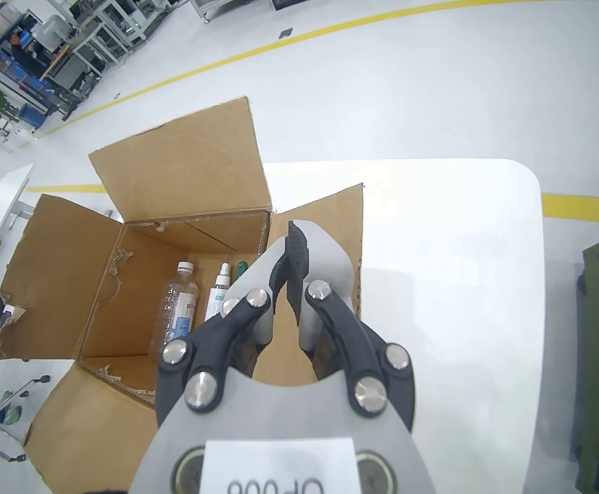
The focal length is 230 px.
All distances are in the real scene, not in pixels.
need distance the spot at pixel (312, 87) to the spot at pixel (87, 113)
No need to be exact.
=> 4.1 m
need distance the spot at pixel (171, 85) to the spot at pixel (128, 222)
No need to be exact.
=> 2.8 m
need distance the spot at pixel (53, 148) to the spot at pixel (55, 192)
No need to be exact.
=> 1.6 m
Find the depth of the spot at pixel (312, 87). No need to be exact.
=> 1.5 m
The spot at pixel (53, 148) is less than 6 m from camera, true?
=> yep
Where along the depth axis is the spot at pixel (128, 222), counting from the camera? No need to be exact.
=> 0.4 m
